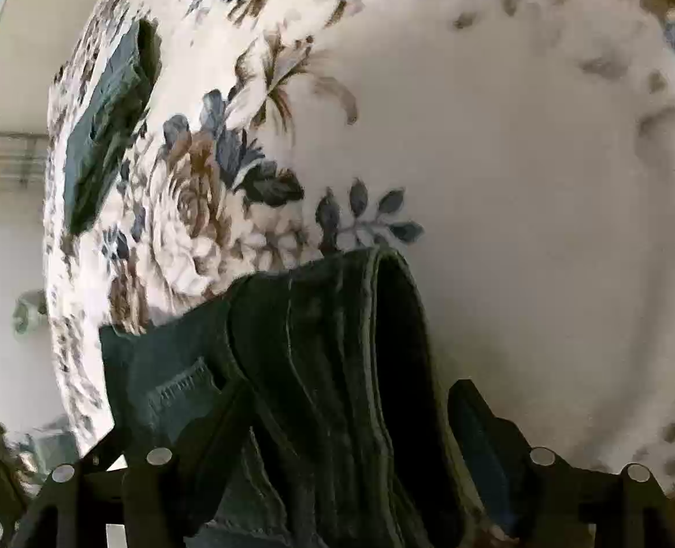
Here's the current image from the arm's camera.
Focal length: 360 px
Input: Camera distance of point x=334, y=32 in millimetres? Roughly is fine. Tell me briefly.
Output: In this image, the depth of point x=334, y=32 is roughly 198 millimetres.
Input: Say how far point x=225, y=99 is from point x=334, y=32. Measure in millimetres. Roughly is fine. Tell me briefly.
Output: Point x=225, y=99 and point x=334, y=32 are 121 millimetres apart.
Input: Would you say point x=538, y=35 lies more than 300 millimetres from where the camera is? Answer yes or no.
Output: No
